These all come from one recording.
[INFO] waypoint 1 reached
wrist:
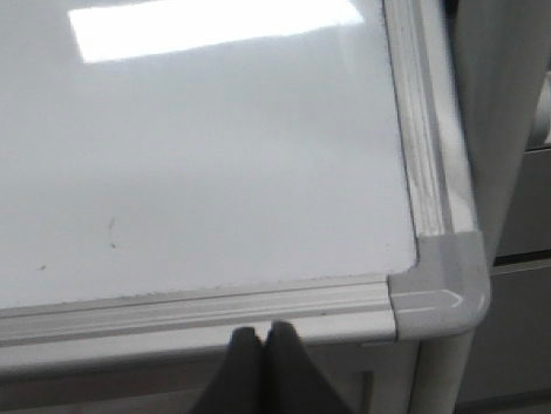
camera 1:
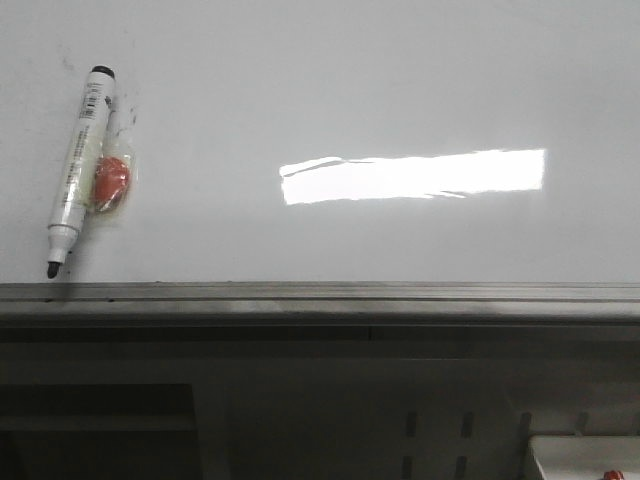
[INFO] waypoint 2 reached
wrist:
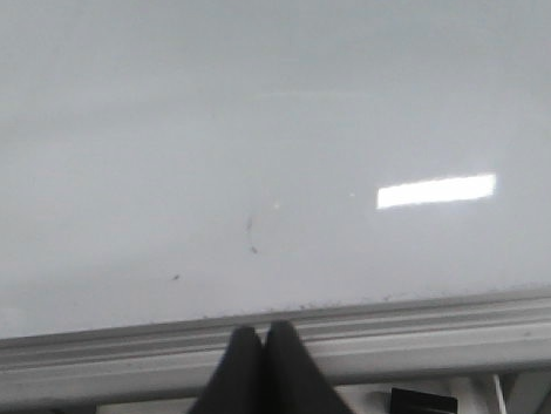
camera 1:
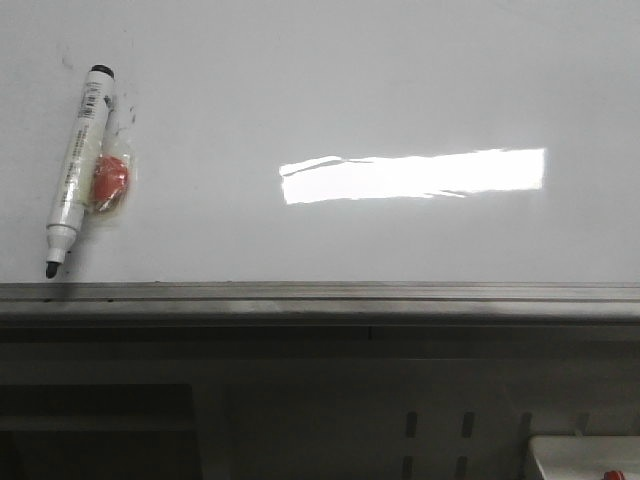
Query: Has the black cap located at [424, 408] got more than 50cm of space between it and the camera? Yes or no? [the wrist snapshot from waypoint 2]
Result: no
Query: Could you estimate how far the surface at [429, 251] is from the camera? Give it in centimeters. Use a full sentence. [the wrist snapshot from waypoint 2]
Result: From the lens, the surface at [429, 251] is about 14.3cm away.
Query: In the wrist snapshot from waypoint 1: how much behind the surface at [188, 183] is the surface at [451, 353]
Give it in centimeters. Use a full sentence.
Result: Relative to the camera, the surface at [451, 353] is deeper than the surface at [188, 183] by 5.9cm.
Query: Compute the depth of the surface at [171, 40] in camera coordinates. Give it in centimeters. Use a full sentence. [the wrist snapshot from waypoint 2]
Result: In camera coordinates, the surface at [171, 40] has a depth of 14.6cm.
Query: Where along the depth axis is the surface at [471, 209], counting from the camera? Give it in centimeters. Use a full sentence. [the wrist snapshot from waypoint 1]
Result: The surface at [471, 209] lies at roughly 18.7cm from the camera.
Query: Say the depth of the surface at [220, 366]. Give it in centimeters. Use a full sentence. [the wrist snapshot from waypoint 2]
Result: Relative to the camera, the surface at [220, 366] sits at a depth of 9.5cm.
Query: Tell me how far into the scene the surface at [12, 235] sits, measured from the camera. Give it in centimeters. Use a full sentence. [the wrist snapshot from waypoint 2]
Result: The surface at [12, 235] has a depth from the camera of 15.7cm.
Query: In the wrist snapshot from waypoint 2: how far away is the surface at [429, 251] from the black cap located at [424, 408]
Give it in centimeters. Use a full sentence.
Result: The segment joining the black cap located at [424, 408] and the surface at [429, 251] has a length of 17.0cm.
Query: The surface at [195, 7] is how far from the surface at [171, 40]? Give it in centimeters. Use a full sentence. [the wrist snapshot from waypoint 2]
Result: The estimated distance from the surface at [195, 7] to the surface at [171, 40] is 1.0cm.
